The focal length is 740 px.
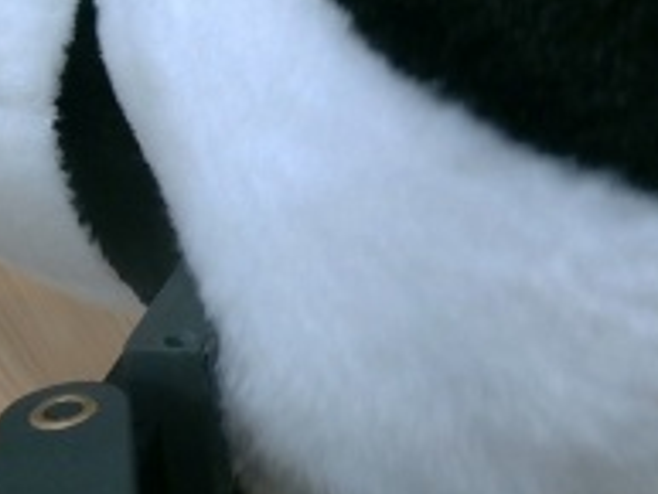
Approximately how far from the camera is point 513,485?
0.063 metres

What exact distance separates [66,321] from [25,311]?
0.063 ft

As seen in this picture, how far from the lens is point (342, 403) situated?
0.068m

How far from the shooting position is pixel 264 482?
0.250 ft

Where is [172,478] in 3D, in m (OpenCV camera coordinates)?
(-0.015, 0.023, 0.075)

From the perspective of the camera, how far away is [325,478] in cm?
7.1

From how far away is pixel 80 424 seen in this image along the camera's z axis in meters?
0.068

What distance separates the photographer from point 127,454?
0.063 m

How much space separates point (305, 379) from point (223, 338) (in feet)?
0.036

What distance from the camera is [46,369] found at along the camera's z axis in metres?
0.258

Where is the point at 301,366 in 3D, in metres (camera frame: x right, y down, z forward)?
(-0.002, 0.011, 0.070)

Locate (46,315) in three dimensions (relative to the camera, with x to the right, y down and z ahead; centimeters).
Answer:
(-10.0, 2.4, 27.4)

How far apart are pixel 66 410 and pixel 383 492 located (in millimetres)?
30

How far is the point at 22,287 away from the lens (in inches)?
11.21

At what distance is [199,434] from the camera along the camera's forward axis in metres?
0.073
